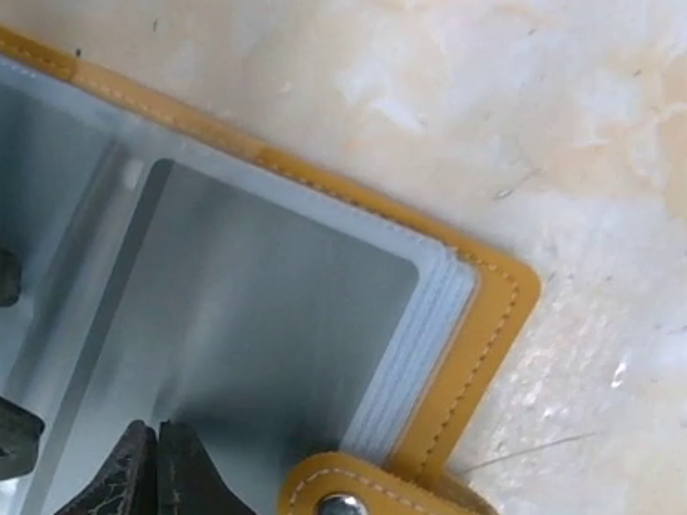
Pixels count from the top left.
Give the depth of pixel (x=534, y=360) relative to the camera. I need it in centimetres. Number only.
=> 16.4
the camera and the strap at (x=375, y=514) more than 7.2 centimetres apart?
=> yes
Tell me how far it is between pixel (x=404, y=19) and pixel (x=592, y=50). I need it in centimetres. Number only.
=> 3.5
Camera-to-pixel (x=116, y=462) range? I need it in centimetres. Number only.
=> 11.0
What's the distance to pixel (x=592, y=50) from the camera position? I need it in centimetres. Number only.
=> 16.0
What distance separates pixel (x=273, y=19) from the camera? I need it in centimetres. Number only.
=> 15.9
